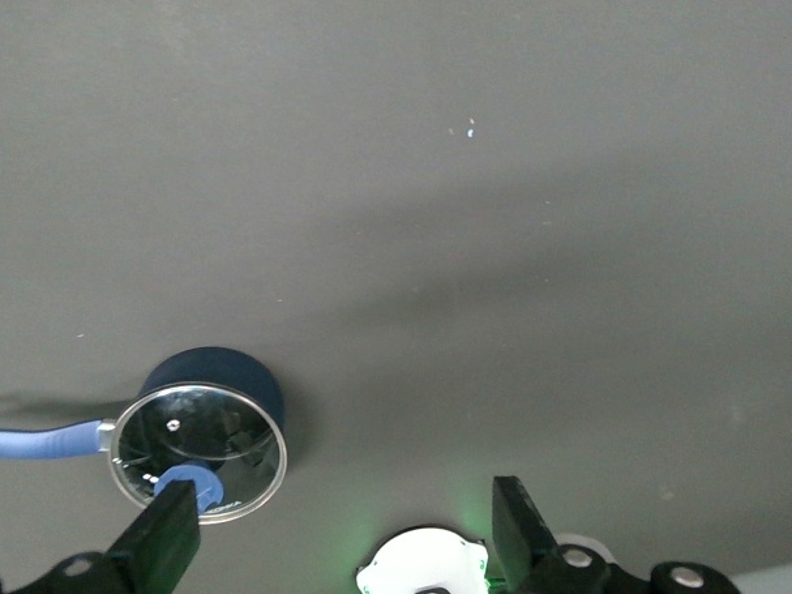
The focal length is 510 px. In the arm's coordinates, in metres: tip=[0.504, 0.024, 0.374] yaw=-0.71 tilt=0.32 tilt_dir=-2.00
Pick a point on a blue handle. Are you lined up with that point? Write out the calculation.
Blue handle: pixel (75, 440)
Spot straight below the gripper: (332, 239)
Gap right in the image: about -0.268 m
Gap up in the image: about -0.176 m
Image right, in the arm's axes = (cos(yaw), sin(yaw)) = (cos(-0.71), sin(-0.71)) = (0.758, -0.652)
Image up, in the arm's axes = (-sin(yaw), cos(yaw)) = (0.652, 0.758)
Move = gap right * image right + gap up * image up = -0.268 * (0.758, -0.652) + (-0.176) * (0.652, 0.758) = (-0.318, 0.041) m
New position = tip + move = (0.504, 0.024) + (-0.318, 0.041) = (0.186, 0.065) m
Distance to move = sqrt((-0.318)^2 + 0.041^2) = 0.321 m
Lined up (within 0.02 m)? 0.321 >= 0.02, so no
